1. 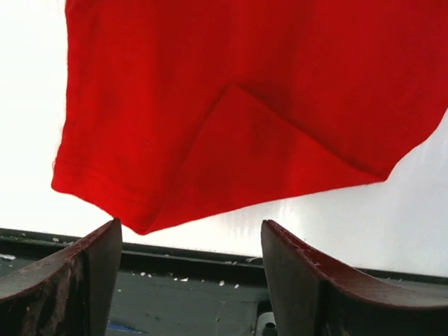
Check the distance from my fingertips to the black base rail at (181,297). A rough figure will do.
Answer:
Around 104 mm, I'd say.
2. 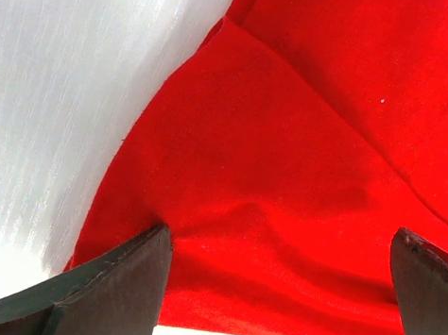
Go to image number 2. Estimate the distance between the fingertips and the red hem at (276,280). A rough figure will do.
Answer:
31 mm.
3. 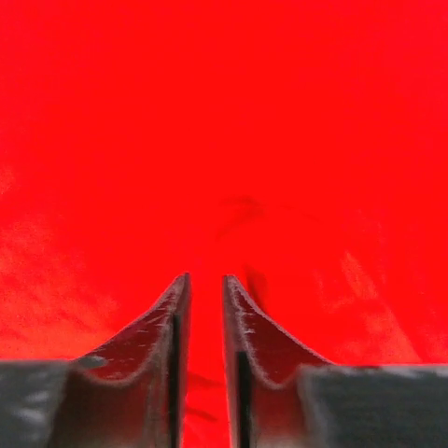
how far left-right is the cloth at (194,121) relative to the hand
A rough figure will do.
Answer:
Best guess: 6 mm left.
